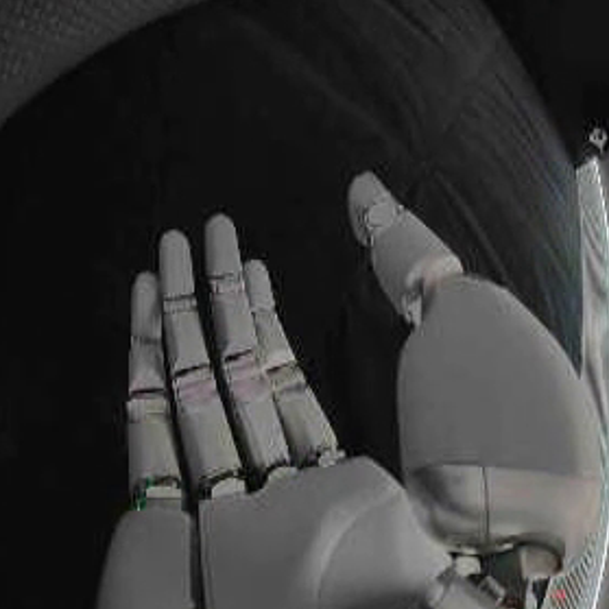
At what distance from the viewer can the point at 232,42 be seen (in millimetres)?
282

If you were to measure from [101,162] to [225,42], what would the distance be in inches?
7.02

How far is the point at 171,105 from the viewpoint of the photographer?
9.56 inches

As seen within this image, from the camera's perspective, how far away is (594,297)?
1432 millimetres

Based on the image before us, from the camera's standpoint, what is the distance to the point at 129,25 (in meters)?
0.20

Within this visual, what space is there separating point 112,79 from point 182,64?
0.07 metres

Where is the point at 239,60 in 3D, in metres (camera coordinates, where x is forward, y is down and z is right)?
(0.288, -0.222, -0.082)

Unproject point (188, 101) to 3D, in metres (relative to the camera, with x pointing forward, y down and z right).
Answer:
(0.254, -0.158, -0.119)

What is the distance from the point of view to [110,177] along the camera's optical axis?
0.687ft

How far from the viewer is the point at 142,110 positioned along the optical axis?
0.741 feet

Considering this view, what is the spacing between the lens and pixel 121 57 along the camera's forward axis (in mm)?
210

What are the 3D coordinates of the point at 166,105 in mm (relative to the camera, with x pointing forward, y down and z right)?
(240, -148, -136)

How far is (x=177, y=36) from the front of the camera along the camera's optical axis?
243 millimetres

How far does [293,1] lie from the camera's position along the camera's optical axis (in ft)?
1.11
